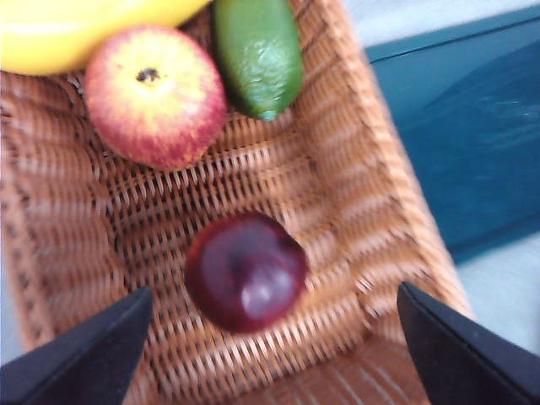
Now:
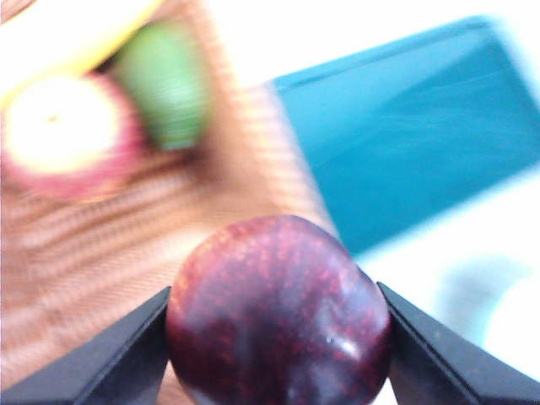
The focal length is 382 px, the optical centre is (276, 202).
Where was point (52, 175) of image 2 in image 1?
[154, 134]
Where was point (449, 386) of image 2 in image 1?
on the gripper
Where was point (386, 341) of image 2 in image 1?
on the gripper
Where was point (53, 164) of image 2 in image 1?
[157, 121]
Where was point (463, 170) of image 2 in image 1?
out of view
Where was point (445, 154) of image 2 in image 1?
out of view
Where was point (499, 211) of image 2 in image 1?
out of view
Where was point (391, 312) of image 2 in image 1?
on the gripper
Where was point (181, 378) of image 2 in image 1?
on the gripper
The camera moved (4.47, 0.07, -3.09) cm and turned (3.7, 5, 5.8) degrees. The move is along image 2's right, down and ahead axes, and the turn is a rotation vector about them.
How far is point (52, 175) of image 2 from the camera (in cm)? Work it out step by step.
Match in image 1: (154, 134)
Lens distortion: small
Corrected for the turn = (154, 134) rotated by (-3.7, -5, -5.8) degrees = (112, 172)
Disparity in x = 112 - 52 = 60 px
Pixels from centre = 112 - 276 = -164 px
Depth = (focal length × move right - pixels from centre × move ahead) / disparity = (382 × 4.47 - (-164) × (-3.09)) / 60 = (1707.54 - 506.76) / 60 = 1200.78 / 60 = 20.0 cm
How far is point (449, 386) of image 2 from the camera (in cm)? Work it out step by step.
Match in image 1: it moves with the camera, so can't triangulate
Depth by eye ≈ 7.6 cm
